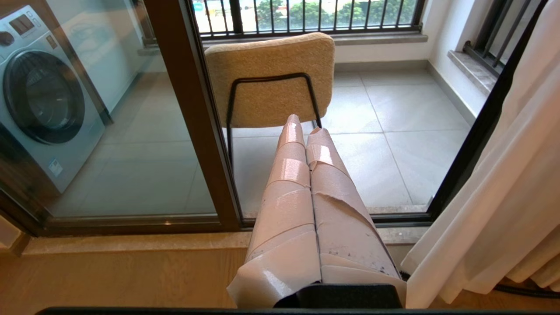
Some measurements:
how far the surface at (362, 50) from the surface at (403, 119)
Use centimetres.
75.6
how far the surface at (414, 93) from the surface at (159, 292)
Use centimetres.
213.1
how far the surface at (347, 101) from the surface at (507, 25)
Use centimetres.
106.3
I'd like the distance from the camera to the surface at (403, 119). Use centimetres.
196.5
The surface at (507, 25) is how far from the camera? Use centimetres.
169.5
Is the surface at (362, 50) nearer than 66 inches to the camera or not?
Nope.
